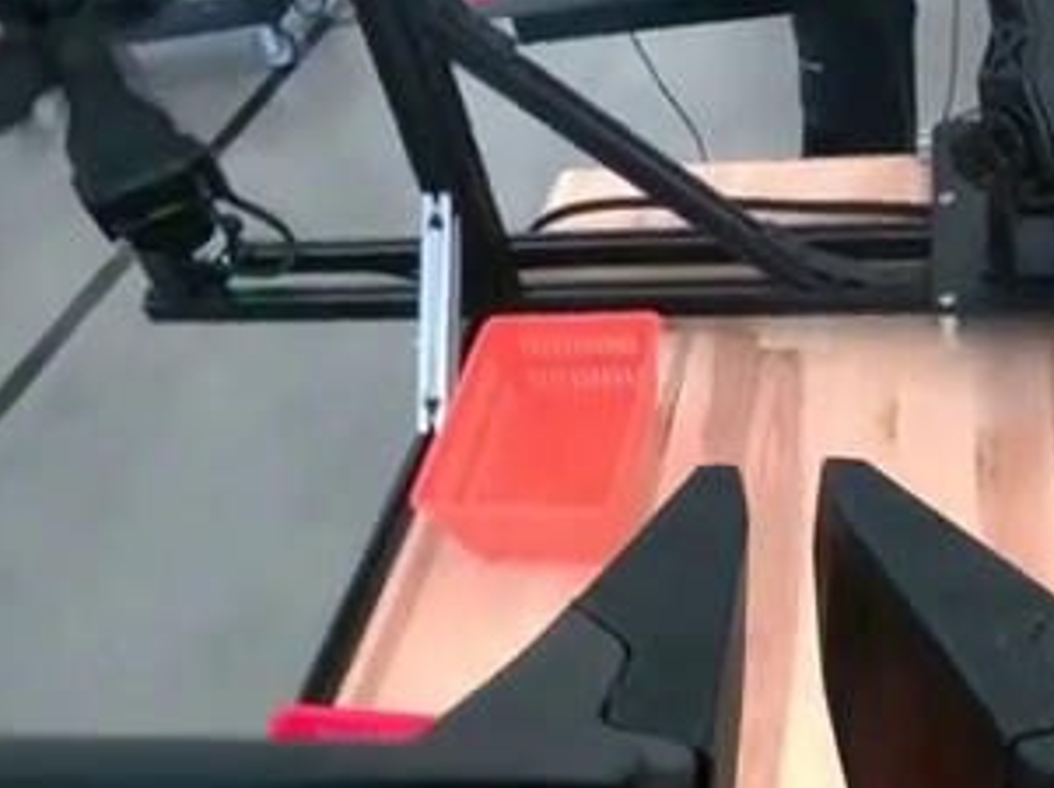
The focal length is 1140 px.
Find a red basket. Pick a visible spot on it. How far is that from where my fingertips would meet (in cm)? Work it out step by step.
Where the fingertips would meet: pixel (782, 508), depth ≈ 10.9 cm
Red basket: pixel (537, 467), depth ≈ 69.7 cm
Ahead = object depth - fingertip depth = 69.7 - 10.9 = 58.8 cm
Right of the fingertips ≈ -9.4 cm
Down from the fingertips ≈ 7.5 cm
Total distance = √(ahead² + right² + down²) = √(58.8² + (-9.4)² + 7.5²) = 60.0 cm
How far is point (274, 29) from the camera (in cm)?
342.9
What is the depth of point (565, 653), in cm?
6.8
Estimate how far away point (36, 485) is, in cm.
224.5
